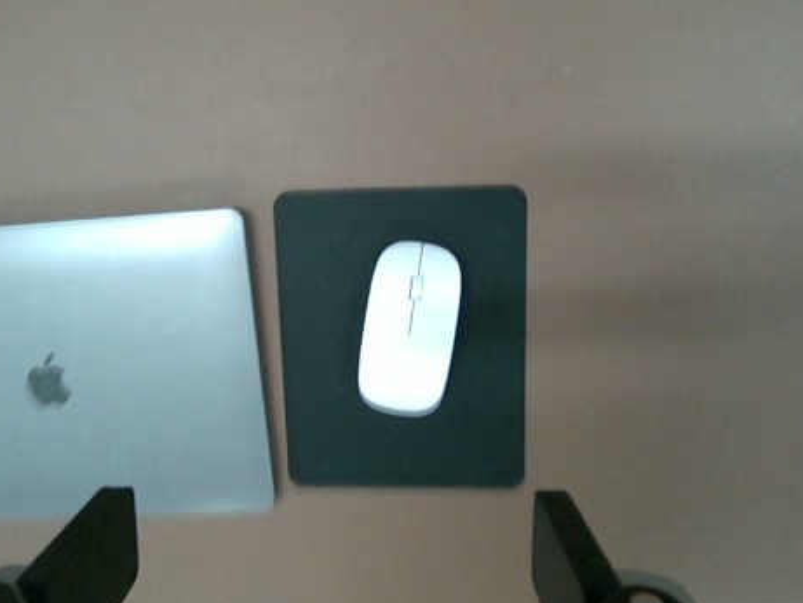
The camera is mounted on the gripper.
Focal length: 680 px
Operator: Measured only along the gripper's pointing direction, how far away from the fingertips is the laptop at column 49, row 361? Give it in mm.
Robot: 297
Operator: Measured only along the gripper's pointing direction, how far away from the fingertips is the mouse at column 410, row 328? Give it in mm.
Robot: 270
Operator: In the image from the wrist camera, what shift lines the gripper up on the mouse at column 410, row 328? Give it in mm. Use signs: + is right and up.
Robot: (31, 1)
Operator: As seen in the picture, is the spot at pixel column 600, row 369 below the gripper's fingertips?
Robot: no
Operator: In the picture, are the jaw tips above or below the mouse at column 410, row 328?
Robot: below
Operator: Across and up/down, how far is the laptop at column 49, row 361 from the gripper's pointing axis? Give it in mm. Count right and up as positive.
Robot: (-215, -28)
